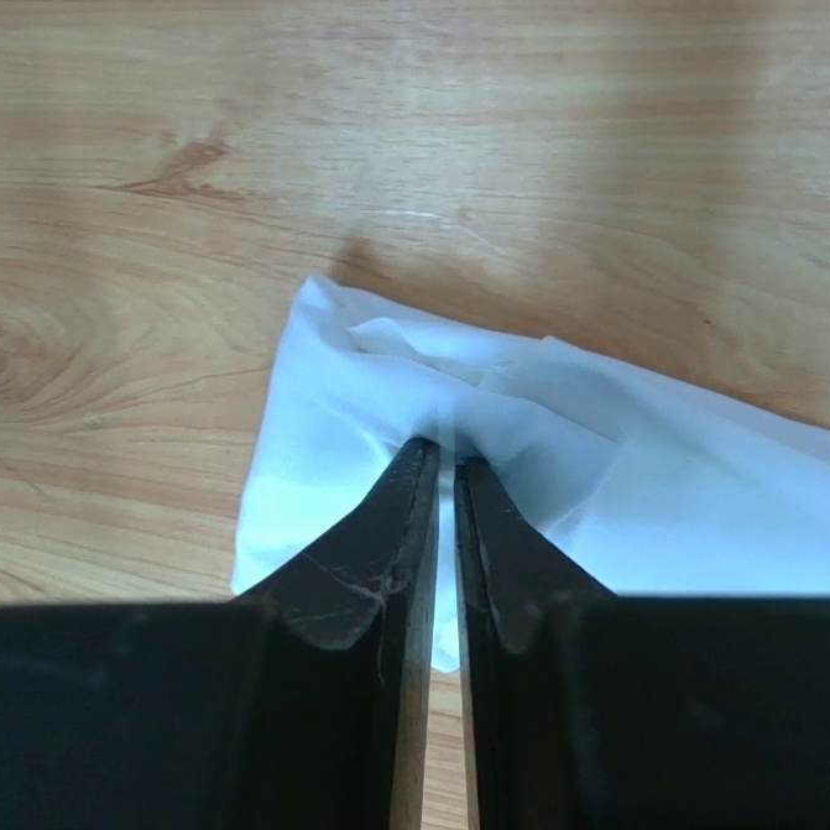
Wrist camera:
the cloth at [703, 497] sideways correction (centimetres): right 4.7
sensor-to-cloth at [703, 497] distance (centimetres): 14.5
